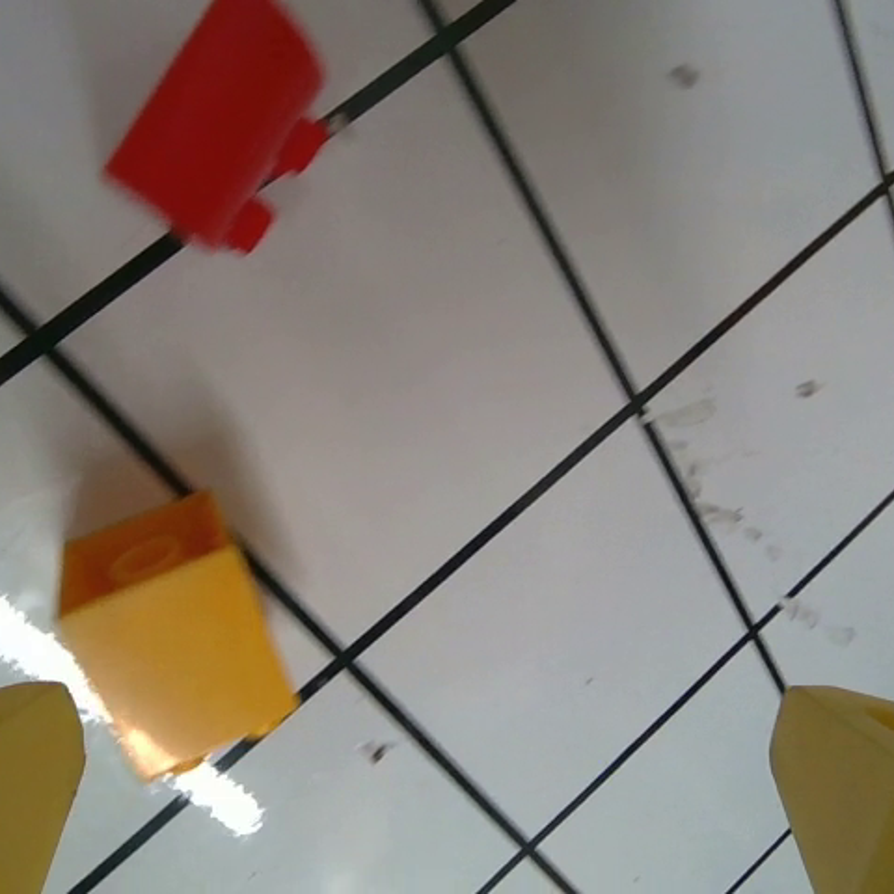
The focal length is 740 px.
The alignment correction needed for the red lego at pixel <218, 116> in the gripper frame is 0.028 metres left and 0.069 metres up.
Measured left/right from the fingertips, the yellow lego at pixel <179, 636> sits 0.043 metres left.
From the viewpoint of this photo, the yellow lego at pixel <179, 636> is 0.130 metres away.
